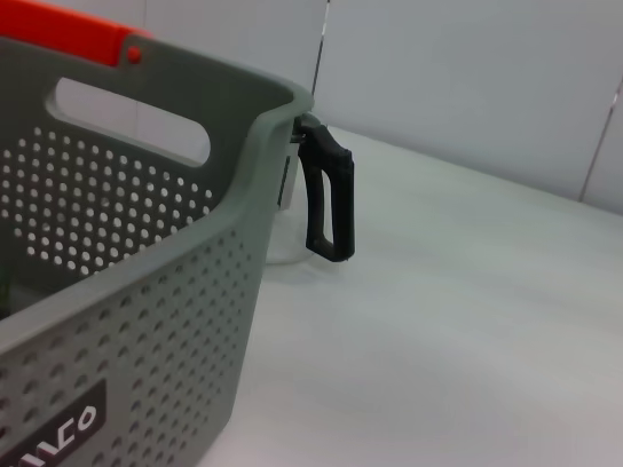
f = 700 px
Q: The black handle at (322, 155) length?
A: 10.8 cm.
